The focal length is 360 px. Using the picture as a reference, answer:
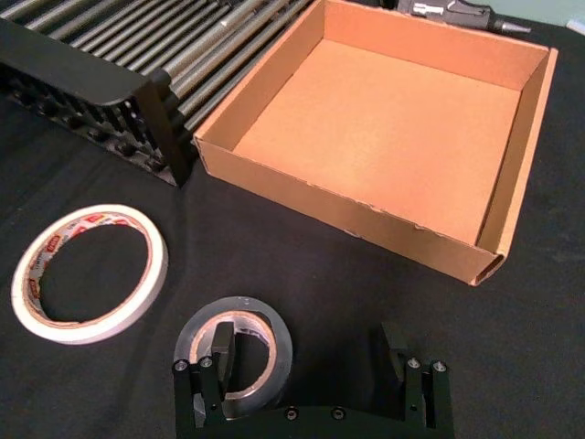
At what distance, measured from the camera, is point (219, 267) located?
23.0cm

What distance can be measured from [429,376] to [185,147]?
206 mm

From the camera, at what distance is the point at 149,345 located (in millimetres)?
205

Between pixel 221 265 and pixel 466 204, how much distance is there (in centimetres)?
17.1

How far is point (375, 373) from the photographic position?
19.2 cm

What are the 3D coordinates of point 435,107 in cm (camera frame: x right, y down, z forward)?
(11.7, -9.8, 29.9)

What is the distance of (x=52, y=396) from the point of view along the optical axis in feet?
0.631

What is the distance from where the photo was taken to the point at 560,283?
214 millimetres

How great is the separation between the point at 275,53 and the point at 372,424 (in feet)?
0.876

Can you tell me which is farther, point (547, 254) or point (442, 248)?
point (547, 254)

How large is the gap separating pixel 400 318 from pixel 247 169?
0.134 m

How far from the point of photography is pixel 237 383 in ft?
0.634

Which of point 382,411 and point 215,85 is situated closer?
point 382,411

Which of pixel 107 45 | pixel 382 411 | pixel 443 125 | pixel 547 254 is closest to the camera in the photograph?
pixel 382 411

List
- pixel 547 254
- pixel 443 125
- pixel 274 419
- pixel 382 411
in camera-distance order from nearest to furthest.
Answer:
pixel 274 419 → pixel 382 411 → pixel 547 254 → pixel 443 125

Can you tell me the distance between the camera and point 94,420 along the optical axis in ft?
0.608

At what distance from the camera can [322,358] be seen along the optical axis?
198 mm

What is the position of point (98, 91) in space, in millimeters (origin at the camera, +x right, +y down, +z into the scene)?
(-106, -72, 193)

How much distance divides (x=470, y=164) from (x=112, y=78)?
243mm

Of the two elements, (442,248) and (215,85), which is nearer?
(442,248)

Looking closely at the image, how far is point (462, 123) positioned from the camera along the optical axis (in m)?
0.289

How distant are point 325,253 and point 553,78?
267 mm

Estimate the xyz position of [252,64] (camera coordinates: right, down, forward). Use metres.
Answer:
(-0.033, -0.127, 0.284)
